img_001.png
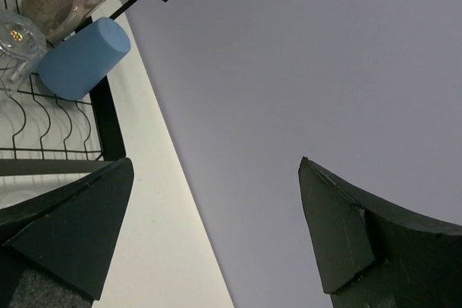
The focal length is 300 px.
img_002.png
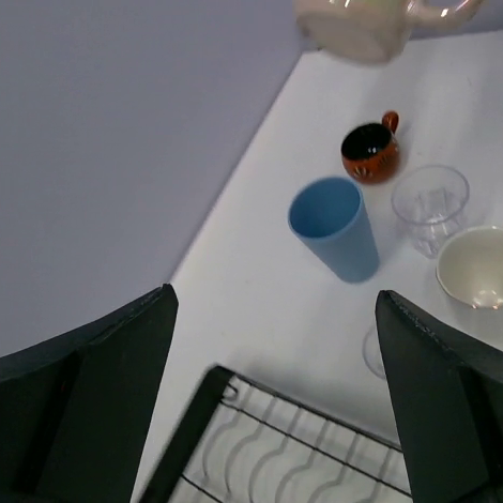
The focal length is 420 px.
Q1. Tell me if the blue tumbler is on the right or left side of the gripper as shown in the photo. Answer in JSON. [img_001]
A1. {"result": "left"}

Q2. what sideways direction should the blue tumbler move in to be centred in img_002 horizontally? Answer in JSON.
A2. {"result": "left"}

